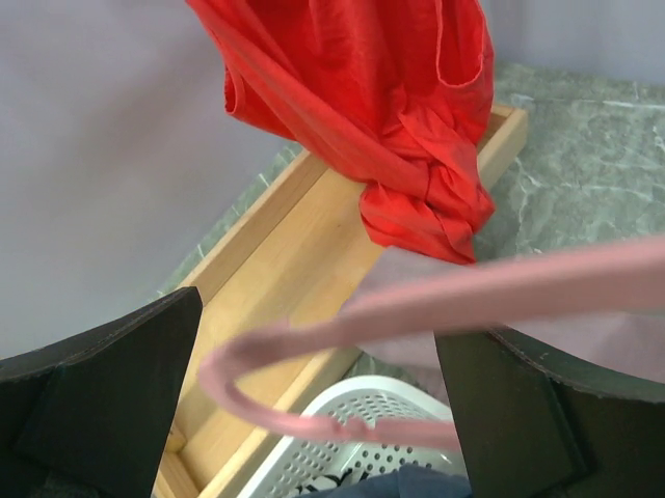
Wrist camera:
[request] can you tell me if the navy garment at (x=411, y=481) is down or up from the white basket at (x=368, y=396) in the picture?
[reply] Down
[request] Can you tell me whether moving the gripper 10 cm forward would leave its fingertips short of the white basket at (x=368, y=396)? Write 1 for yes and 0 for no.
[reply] 0
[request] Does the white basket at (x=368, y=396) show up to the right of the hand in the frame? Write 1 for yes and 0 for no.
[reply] 1
